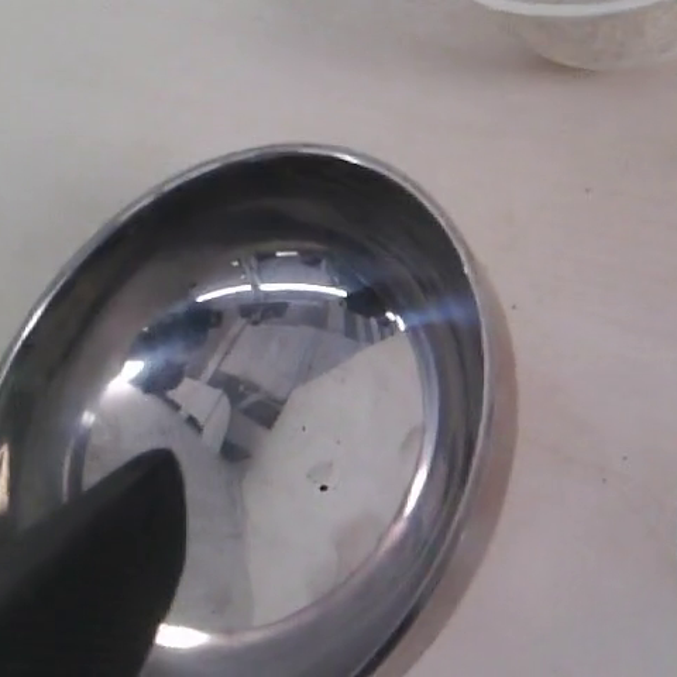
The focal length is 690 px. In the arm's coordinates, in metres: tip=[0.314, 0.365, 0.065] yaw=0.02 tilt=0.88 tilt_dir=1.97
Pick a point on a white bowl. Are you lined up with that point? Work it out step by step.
White bowl: pixel (590, 34)
Spot straight below the gripper: (536, 543)
Error right in the image ≈ 0.031 m
Error up in the image ≈ 0.129 m
Image right, in the arm's axes = (cos(yaw), sin(yaw)) = (cos(0.02), sin(0.02)) = (1.000, 0.020)
Image up, in the arm's axes = (-sin(yaw), cos(yaw)) = (-0.020, 1.000)
Move = error right * image right + error up * image up = 0.031 * (1.000, 0.020) + 0.129 * (-0.020, 1.000) = (0.028, 0.130) m
New position = tip + move = (0.314, 0.365) + (0.028, 0.130) = (0.342, 0.495) m
Distance to move = sqrt(0.028^2 + 0.130^2) = 0.133 m
Lined up (within 0.02 m)? 0.133 >= 0.02, so no
